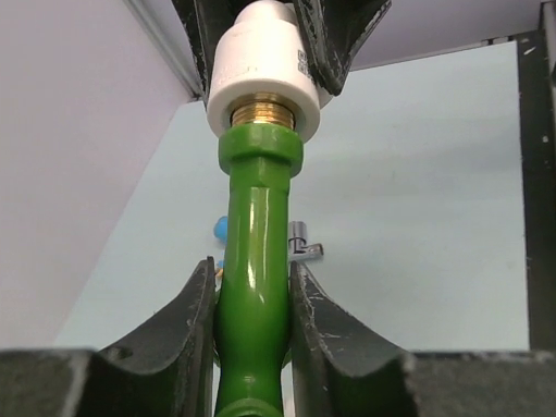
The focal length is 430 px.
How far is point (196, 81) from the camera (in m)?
1.035
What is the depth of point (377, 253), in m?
0.560
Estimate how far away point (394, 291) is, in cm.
51.9
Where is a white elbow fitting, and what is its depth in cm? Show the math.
Position in the image: (260, 64)
Endpoints: (213, 65), (309, 72)
Size in the image = sqrt((309 - 213)^2 + (72 - 65)^2) = 96 px
Actual size: about 3.2 cm
Distance = focal length * actual size / size in the image = 430 * 3.2 / 96 = 14.3 cm
